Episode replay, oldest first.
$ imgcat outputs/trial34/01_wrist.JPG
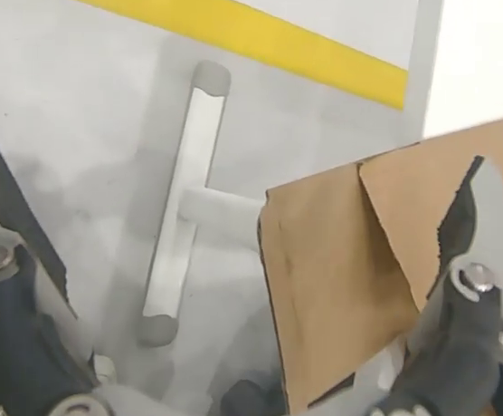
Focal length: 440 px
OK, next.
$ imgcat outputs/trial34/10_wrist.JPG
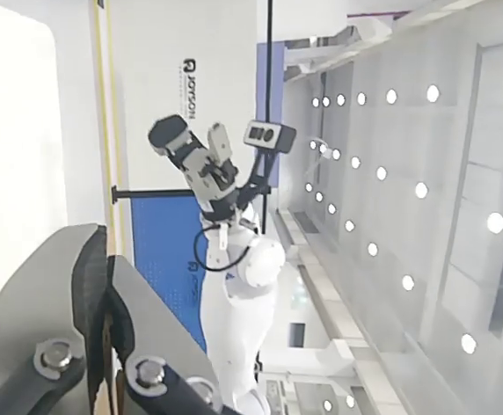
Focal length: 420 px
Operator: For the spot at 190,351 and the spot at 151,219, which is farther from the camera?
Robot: The spot at 151,219
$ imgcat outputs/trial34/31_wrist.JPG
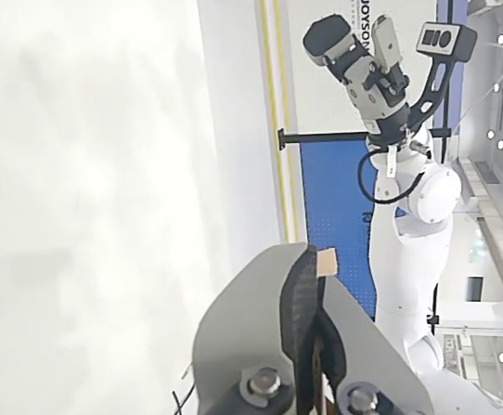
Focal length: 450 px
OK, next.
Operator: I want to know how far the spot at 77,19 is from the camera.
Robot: 45.6 centimeters
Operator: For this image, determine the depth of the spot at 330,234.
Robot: 348.1 centimeters
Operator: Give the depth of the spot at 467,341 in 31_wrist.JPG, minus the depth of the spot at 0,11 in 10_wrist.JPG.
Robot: 555.8 centimeters
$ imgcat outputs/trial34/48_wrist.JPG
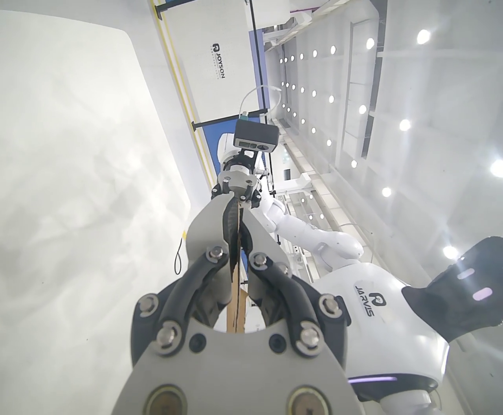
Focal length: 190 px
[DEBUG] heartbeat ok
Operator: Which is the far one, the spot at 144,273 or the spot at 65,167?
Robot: The spot at 144,273
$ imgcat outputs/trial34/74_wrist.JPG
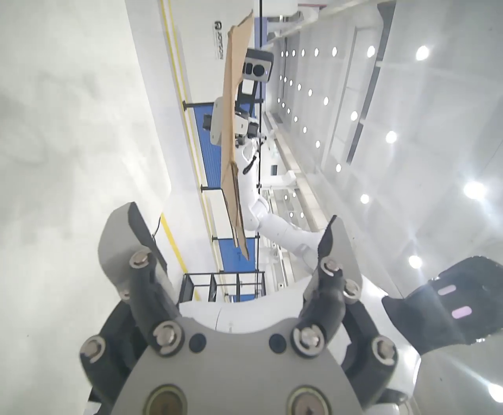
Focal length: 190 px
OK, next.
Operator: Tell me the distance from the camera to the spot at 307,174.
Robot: 656.6 centimeters
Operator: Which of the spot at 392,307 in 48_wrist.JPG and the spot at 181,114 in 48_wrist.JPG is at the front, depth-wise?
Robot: The spot at 392,307 in 48_wrist.JPG
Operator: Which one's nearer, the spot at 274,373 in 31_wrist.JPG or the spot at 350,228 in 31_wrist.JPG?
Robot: The spot at 274,373 in 31_wrist.JPG
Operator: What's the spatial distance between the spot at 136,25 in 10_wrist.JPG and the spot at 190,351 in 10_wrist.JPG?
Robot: 330.9 centimeters
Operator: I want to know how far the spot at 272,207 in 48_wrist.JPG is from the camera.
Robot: 64.9 centimeters
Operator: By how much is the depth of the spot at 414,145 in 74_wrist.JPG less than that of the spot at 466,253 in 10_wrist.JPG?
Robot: 230.4 centimeters
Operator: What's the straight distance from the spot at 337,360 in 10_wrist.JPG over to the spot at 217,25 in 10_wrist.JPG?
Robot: 527.9 centimeters
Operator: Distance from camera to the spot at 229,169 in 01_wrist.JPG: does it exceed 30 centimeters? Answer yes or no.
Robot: Yes
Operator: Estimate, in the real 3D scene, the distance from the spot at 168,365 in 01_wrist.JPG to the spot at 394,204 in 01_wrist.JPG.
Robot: 70.4 centimeters
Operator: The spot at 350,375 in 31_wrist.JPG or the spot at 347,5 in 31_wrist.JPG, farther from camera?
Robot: The spot at 347,5 in 31_wrist.JPG
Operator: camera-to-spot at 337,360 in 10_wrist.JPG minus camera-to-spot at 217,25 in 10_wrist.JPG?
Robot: 366.4 centimeters
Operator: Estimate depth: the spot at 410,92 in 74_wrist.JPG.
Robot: 343.4 centimeters
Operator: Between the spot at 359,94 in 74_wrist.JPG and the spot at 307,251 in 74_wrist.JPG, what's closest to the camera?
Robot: The spot at 307,251 in 74_wrist.JPG
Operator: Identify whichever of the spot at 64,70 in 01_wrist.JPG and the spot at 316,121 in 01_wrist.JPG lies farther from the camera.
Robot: The spot at 316,121 in 01_wrist.JPG
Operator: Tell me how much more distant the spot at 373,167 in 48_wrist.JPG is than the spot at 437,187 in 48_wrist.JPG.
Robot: 125.4 centimeters
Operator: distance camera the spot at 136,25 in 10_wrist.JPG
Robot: 302.2 centimeters
